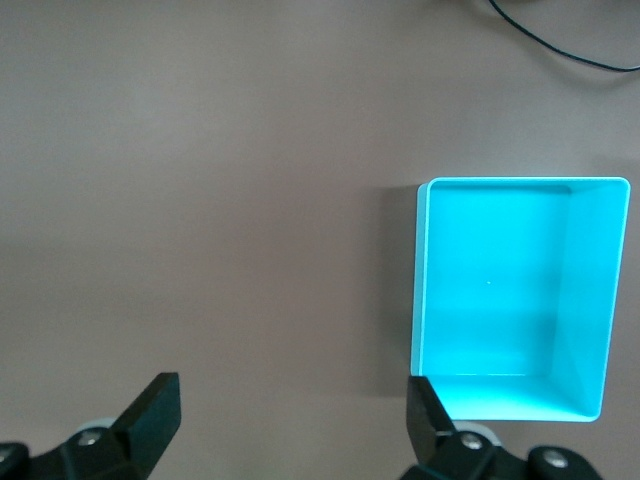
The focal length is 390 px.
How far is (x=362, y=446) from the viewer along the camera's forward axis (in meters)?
0.64

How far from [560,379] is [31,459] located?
0.67 m

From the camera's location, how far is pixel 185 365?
2.047 feet

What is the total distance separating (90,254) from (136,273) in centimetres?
7.7

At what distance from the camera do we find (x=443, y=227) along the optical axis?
22.65 inches

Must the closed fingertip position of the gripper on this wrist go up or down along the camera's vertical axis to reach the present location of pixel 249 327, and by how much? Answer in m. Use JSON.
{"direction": "down", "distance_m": 0.075}

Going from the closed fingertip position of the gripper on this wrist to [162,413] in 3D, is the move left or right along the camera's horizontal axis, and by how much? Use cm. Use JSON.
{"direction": "left", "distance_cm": 4.5}

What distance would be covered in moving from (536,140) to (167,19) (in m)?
0.55

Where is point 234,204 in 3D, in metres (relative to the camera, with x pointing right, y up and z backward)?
(-0.131, 0.055, -0.576)

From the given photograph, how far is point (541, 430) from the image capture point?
0.62m

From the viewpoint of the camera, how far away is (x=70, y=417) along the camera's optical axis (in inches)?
25.45

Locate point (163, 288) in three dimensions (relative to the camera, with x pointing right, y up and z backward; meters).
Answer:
(-0.248, -0.073, -0.602)

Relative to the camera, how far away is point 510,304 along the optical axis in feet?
1.94

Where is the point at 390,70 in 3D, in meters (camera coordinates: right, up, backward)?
(0.095, 0.239, -0.537)

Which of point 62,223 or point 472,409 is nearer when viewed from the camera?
point 472,409

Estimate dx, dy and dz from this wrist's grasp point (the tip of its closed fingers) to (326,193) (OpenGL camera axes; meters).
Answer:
(0.017, 0.131, -0.406)

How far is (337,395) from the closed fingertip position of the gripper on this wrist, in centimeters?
50.0

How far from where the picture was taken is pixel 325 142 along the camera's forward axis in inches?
21.92

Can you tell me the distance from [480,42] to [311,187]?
12.06 inches

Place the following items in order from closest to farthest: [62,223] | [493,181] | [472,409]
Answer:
[493,181]
[472,409]
[62,223]

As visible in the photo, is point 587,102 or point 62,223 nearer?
point 587,102

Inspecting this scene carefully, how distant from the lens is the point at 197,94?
55.1 centimetres

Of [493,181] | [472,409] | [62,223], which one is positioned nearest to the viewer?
[493,181]

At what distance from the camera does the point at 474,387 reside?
585 millimetres

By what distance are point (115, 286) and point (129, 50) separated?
35.1 cm

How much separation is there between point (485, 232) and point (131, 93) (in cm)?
55.6
